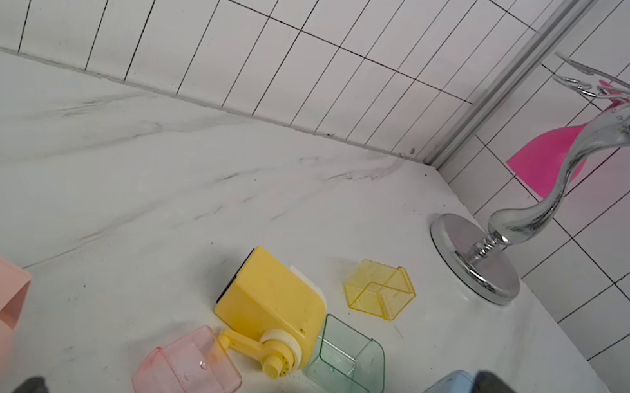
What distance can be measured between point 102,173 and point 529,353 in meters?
0.587

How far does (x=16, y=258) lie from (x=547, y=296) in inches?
31.09

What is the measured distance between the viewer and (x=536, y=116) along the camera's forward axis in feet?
2.735

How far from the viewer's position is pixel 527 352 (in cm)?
65.5

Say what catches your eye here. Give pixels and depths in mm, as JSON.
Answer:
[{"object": "pink tray", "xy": [183, 383], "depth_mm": 284}]

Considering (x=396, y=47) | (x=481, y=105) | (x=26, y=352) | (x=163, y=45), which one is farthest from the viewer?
(x=481, y=105)

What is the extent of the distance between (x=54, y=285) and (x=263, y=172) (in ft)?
1.007

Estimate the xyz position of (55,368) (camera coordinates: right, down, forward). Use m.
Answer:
(-0.165, 0.103, 0.265)

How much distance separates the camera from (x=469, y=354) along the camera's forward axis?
0.573m

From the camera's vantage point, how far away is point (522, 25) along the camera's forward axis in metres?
0.786

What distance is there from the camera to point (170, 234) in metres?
0.395

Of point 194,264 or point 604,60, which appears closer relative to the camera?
point 194,264

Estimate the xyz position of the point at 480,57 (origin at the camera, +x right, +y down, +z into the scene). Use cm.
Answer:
(28.1, -23.2, 80.0)

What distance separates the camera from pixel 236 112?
0.652 m

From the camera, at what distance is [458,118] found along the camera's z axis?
89.7 cm

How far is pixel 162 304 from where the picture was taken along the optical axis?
0.344m

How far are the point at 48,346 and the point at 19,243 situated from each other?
0.078 meters

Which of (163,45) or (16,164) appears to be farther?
(163,45)
